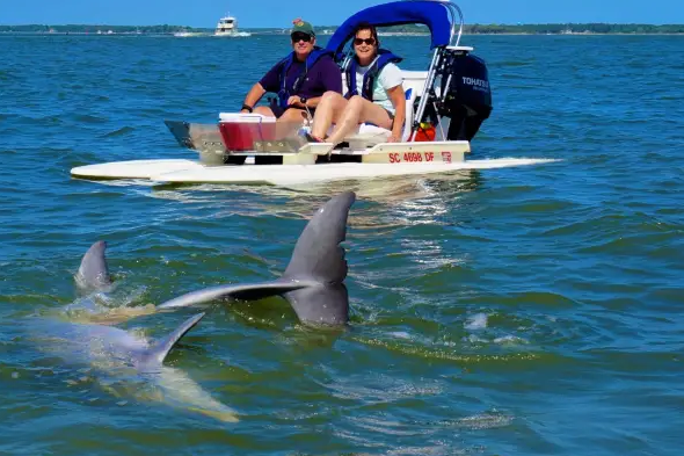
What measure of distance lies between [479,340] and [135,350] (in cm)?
207

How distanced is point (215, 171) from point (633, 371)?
714cm

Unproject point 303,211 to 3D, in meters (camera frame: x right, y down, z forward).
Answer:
(-0.38, -0.16, 10.24)

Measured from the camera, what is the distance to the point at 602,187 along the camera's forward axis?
12.2 m

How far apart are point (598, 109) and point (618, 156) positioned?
26.6 feet

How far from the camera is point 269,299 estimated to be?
6.83m

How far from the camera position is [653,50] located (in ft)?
236

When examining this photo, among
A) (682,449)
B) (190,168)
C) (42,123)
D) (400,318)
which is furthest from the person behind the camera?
(42,123)

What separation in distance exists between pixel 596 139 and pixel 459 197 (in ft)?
21.7

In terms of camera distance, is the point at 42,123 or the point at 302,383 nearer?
the point at 302,383

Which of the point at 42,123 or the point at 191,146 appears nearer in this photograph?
the point at 191,146

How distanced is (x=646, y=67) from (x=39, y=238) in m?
37.3

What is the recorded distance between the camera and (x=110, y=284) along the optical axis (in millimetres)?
7341

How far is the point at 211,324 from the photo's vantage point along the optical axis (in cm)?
658

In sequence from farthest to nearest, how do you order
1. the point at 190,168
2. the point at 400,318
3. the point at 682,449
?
the point at 190,168 > the point at 400,318 > the point at 682,449

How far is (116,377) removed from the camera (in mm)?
5446

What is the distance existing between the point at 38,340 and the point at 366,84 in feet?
24.4

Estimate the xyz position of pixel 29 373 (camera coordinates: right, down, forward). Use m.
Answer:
(-1.68, 0.78, 5.63)

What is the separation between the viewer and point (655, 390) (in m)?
5.60

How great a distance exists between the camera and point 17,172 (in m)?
13.2

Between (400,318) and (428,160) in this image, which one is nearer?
(400,318)

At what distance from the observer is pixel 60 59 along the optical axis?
4881 centimetres

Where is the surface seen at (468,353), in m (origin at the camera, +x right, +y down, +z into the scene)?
(0.74, 0.73, 6.16)
